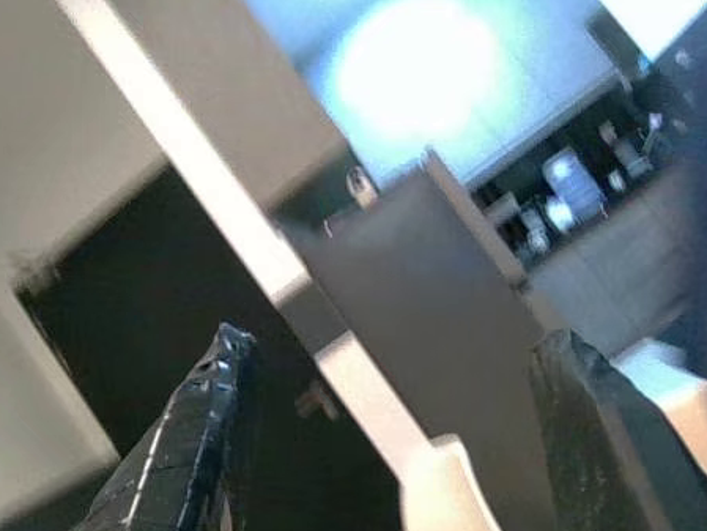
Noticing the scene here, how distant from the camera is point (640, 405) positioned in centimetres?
8.1

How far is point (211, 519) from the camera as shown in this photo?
0.073 meters

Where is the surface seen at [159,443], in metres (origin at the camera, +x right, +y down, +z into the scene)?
(-0.023, 0.021, 0.075)

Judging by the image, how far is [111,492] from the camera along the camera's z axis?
0.230ft

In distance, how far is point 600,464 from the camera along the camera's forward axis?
80 millimetres

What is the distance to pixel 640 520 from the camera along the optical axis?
70mm

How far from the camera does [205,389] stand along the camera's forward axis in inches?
3.29

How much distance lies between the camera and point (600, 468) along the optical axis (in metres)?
0.080

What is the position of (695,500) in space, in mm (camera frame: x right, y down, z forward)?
(37, 25, 69)

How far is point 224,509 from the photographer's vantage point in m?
0.078

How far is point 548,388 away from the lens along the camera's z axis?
0.324ft

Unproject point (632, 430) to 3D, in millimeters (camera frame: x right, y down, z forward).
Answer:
(33, 20, 77)
